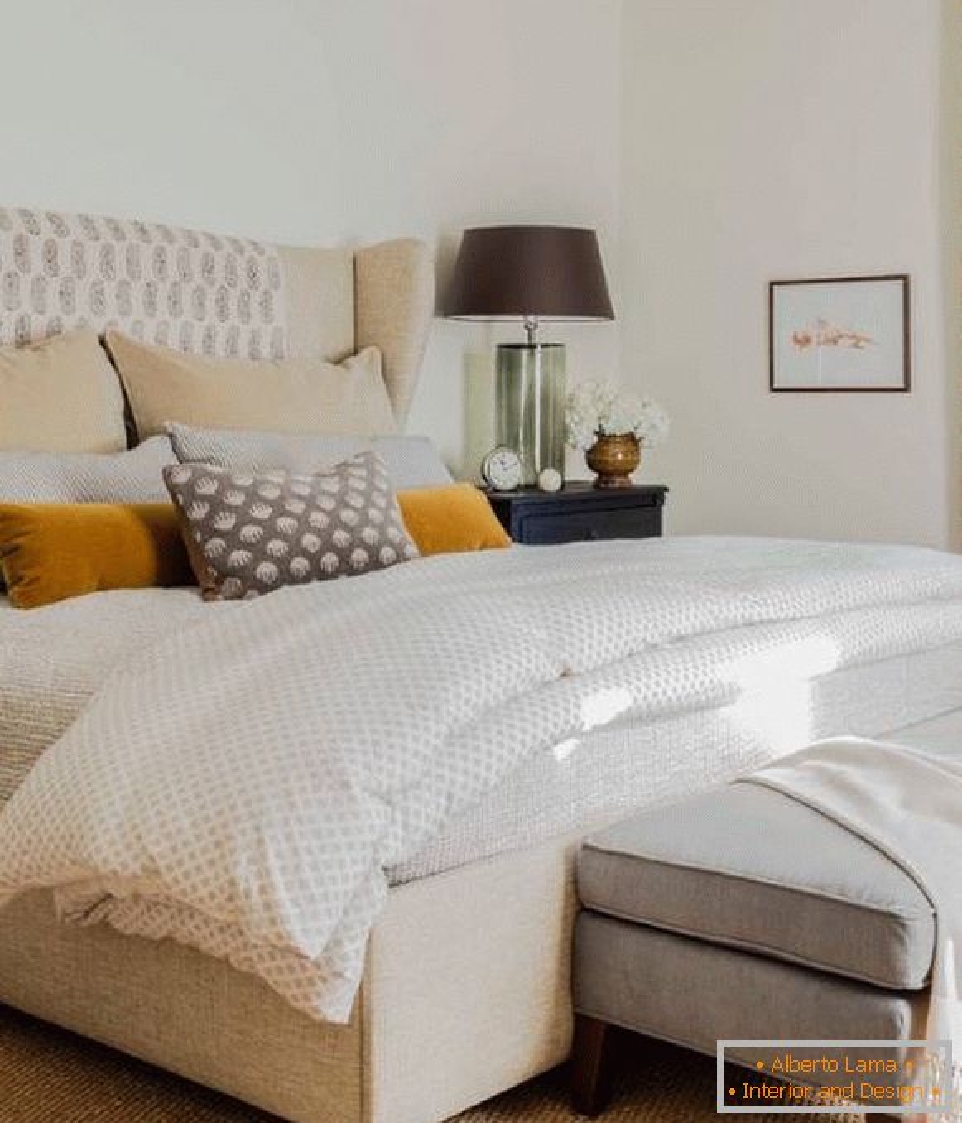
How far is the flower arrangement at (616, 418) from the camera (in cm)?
504.3
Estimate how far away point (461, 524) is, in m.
3.672
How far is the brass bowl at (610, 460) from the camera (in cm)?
510.5
